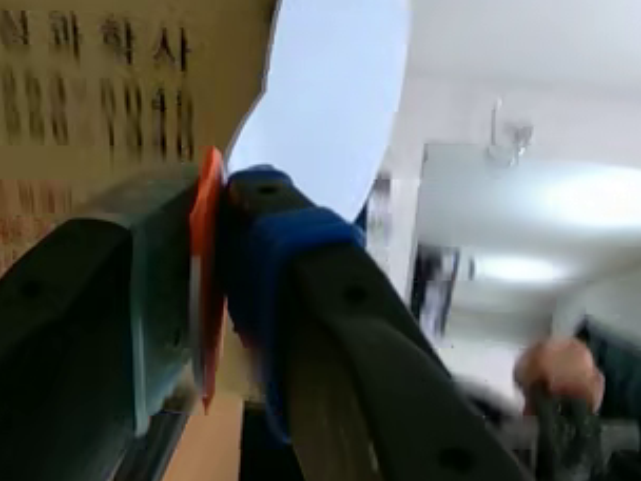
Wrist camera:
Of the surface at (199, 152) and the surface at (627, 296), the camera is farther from the surface at (627, 296).
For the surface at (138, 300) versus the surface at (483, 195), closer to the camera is the surface at (138, 300).
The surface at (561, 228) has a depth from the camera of 272 cm.
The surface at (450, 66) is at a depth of 244 cm.
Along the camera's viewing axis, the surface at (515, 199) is 264 cm out.
